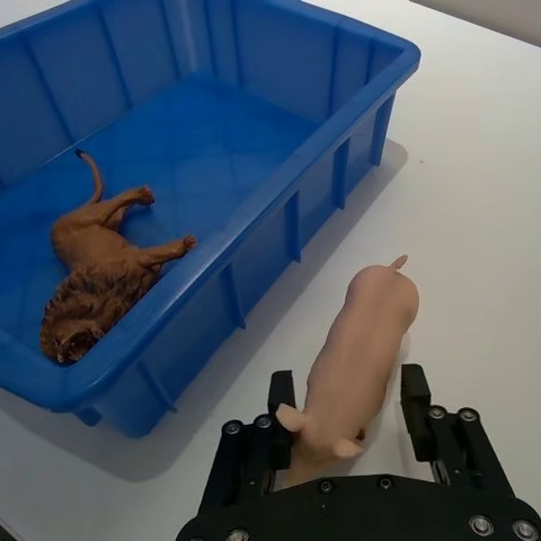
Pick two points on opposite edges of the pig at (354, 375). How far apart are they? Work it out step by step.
True size ≈ 2.8 cm
Edges: (317, 359), (386, 390)
Apparent size = √((386 − 317)² + (390 − 359)²) = 76 px
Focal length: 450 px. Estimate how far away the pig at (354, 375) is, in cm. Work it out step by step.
Depth = focal length × true size / apparent size = 450 × 2.8 / 76 = 16.6 cm
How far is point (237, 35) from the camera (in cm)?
28.9
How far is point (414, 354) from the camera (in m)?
0.214
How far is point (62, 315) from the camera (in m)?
0.171
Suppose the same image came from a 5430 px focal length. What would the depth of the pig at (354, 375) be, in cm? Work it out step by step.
Depth = focal length × true size / apparent size = 5430 × 2.8 / 76 = 200.1 cm
